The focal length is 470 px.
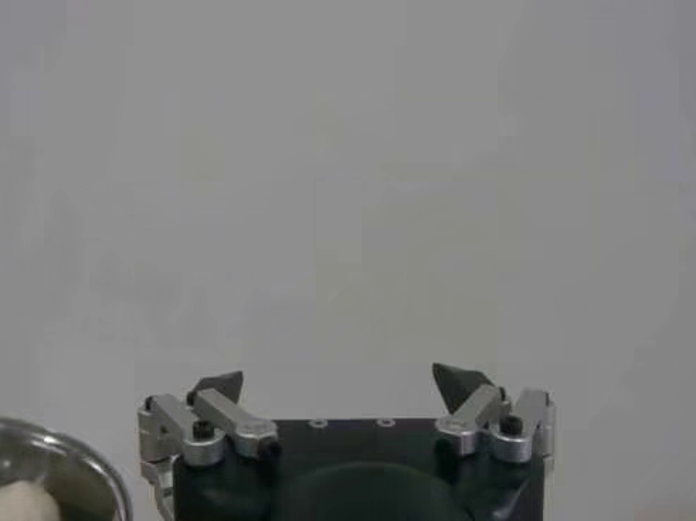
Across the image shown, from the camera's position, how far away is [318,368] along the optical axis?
1.759 ft

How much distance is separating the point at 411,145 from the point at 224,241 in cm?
26.0

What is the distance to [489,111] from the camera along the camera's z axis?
488mm

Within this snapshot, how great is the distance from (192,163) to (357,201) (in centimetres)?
24.5

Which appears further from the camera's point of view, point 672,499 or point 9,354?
point 9,354

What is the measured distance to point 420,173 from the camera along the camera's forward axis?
0.505 m

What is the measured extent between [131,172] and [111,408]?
34.5 centimetres

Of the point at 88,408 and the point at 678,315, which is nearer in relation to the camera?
the point at 678,315

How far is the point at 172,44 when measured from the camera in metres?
0.637

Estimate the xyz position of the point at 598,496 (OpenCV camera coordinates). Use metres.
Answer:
(0.228, 0.215, 0.432)

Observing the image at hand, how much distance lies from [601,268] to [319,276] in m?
0.284

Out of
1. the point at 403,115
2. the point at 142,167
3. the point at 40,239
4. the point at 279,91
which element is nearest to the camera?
the point at 403,115

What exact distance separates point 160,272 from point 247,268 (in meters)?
0.141

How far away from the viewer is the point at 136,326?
640 mm

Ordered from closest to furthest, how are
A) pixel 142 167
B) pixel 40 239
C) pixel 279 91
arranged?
pixel 279 91 < pixel 142 167 < pixel 40 239

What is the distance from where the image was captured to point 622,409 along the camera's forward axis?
1.407 feet

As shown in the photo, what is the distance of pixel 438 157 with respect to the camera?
499 millimetres

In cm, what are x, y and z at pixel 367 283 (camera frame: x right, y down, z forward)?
(2.1, 2.6, 51.9)

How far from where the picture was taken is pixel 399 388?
50.1 cm

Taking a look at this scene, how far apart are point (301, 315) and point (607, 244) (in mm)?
321

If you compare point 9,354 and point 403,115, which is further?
point 9,354

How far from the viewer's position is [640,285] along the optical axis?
429 millimetres

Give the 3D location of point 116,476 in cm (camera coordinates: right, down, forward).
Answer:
(-21.9, 20.5, 42.3)
